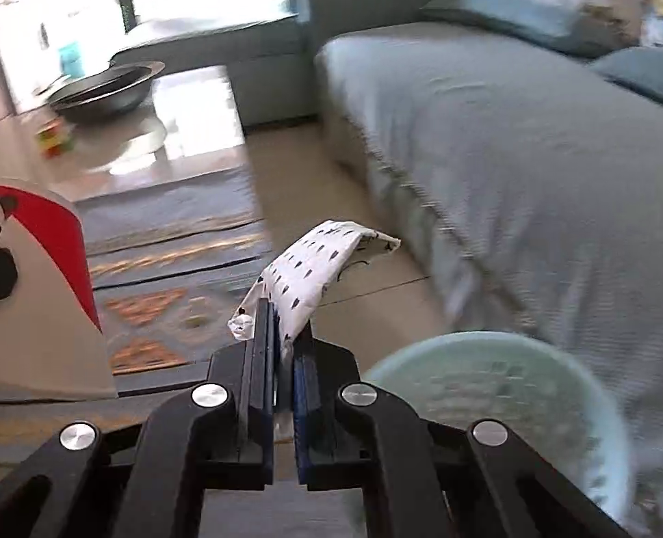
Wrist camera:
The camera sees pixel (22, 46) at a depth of 224.0 centimetres.
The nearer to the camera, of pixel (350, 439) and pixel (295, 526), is pixel (350, 439).
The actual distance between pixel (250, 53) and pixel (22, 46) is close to 244.4 centimetres.
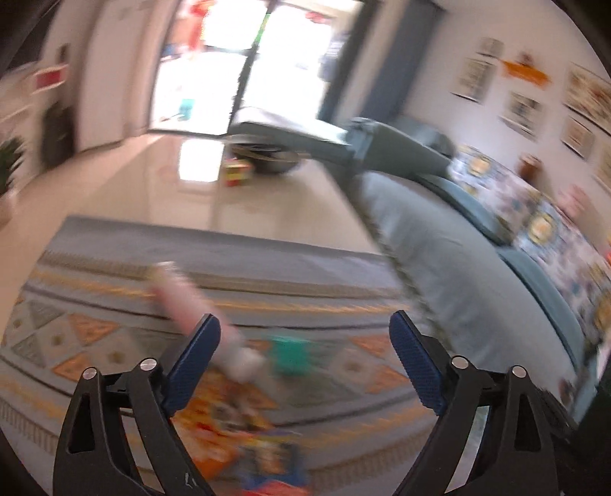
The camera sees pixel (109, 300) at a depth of 22.6 centimetres.
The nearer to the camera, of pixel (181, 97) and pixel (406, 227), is pixel (406, 227).
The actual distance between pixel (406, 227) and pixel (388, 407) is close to 77.2 centimetres.
